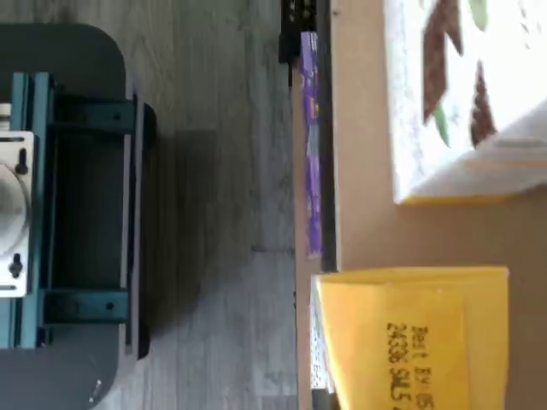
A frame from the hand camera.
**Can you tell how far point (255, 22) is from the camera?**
Its depth is about 41.5 inches.

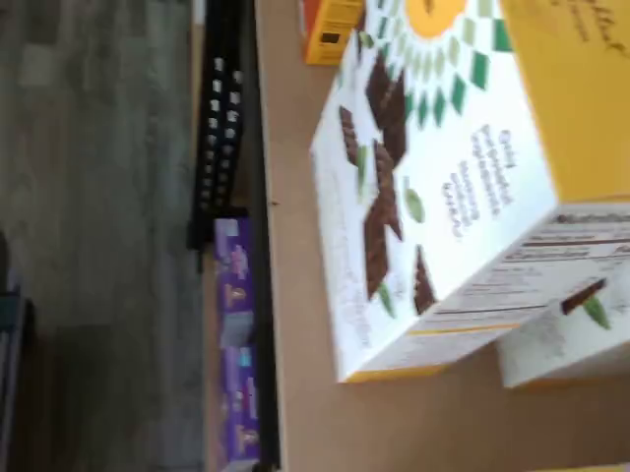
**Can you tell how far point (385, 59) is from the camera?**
Its depth is about 9.0 inches.

